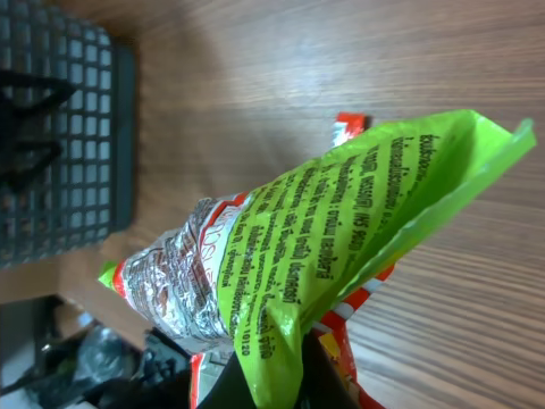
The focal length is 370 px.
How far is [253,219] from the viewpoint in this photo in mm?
100

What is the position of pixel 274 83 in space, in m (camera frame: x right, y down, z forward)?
(0.002, -0.140, 0.426)

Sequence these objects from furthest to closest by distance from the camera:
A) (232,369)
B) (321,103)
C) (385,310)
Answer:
(321,103) → (385,310) → (232,369)

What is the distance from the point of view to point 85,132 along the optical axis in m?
0.56

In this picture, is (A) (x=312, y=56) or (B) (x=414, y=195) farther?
(A) (x=312, y=56)

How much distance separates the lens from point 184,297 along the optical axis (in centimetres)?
11.6

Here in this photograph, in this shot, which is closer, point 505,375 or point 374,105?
point 505,375

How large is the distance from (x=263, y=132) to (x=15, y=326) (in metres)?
2.28

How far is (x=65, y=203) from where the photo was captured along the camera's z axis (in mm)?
544

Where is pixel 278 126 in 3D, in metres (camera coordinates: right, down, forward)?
(0.008, -0.090, 0.426)

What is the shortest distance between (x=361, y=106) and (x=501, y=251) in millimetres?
179

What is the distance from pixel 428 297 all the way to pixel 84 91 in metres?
0.53

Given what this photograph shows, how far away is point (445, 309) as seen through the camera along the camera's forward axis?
31.9cm

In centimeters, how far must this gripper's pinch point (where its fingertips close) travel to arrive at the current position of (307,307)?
2.2

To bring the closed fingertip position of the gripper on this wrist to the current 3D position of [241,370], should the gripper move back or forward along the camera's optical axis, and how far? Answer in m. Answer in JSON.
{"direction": "back", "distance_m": 0.028}

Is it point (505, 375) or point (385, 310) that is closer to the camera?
point (505, 375)

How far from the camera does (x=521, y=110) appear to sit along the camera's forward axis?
0.902 feet

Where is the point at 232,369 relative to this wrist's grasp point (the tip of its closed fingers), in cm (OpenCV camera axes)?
(-0.9, -0.4, -2.8)

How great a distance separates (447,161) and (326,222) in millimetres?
32

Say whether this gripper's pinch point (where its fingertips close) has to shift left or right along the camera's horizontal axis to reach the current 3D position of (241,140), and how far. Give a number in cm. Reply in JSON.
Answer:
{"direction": "left", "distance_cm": 4.1}

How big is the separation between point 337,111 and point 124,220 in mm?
424

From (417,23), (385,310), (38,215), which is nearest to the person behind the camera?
(417,23)

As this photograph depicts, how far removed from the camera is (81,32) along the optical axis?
535 millimetres

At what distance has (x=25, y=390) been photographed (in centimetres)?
203.1

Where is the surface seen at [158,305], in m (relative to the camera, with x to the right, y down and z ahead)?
(-0.038, 0.034, 0.124)

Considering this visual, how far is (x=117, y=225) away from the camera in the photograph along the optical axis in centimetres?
62.1

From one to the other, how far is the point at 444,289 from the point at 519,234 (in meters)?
0.08
